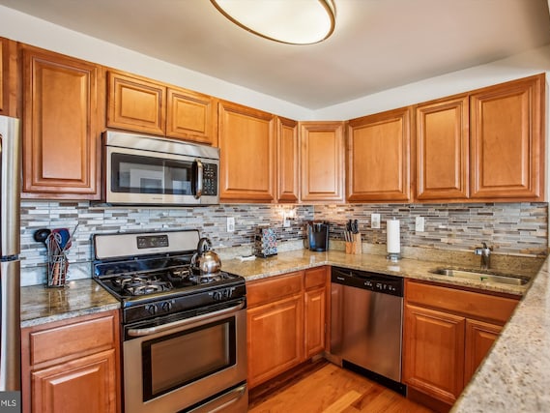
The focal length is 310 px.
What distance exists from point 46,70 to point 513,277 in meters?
3.12

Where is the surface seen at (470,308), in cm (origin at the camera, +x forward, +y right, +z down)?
(198, 120, 62)

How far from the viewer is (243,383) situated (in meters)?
2.02

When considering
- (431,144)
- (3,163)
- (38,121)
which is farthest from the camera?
(431,144)

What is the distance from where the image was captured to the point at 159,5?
65.5 inches

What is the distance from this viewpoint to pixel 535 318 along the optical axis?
0.93 m

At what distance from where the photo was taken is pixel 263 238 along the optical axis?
2.80 metres

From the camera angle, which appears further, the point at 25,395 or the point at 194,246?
the point at 194,246

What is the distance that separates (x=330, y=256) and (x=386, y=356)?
0.91 m

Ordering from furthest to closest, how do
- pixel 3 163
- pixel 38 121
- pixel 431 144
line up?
pixel 431 144 > pixel 38 121 > pixel 3 163

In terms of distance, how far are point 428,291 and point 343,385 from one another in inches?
38.5

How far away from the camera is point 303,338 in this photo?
2529 millimetres

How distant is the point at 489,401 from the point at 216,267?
5.55 feet

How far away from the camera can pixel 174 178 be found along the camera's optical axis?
6.58 feet

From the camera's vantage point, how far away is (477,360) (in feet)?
6.41

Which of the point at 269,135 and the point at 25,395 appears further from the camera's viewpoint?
the point at 269,135

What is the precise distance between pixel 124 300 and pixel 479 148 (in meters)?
2.42

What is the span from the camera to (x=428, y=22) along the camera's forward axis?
186cm

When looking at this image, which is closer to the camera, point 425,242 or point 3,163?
point 3,163

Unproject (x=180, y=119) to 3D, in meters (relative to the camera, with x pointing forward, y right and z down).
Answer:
(2.10, -0.65, -0.59)

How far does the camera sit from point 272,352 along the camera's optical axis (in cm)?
229

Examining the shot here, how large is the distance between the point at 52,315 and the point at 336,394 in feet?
6.36

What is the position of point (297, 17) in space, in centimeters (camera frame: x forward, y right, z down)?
(150, 10, -90)
